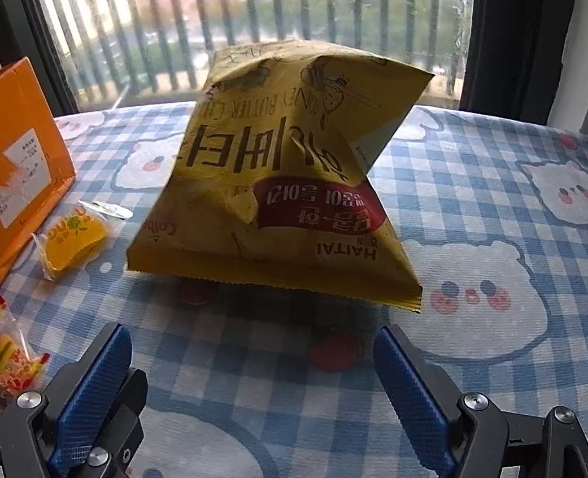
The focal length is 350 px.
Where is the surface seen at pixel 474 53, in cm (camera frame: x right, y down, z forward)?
(27.3, -26.5, 40.7)

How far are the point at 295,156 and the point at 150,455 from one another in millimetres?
142

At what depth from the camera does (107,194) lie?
238 millimetres

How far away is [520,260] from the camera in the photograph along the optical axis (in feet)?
0.603

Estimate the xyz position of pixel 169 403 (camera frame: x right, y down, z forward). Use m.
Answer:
(-0.054, 0.074, 0.137)

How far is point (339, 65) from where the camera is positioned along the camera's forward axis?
0.152m

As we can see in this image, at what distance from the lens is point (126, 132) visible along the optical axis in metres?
0.302

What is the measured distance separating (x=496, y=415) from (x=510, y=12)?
49.3 centimetres

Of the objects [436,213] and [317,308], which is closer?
[317,308]

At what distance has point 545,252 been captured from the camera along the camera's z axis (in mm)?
186

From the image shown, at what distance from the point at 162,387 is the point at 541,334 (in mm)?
197

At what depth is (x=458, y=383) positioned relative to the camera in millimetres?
139

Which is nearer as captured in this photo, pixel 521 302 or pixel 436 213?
pixel 521 302

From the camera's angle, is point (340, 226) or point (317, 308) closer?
point (340, 226)

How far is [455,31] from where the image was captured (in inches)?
16.27

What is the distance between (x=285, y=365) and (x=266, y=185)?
8.0 cm

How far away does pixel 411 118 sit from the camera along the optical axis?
0.947ft

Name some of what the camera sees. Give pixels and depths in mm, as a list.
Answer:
- table (506, 356): 145 mm
- crinkled yellow foil chip bag (280, 181): 141 mm
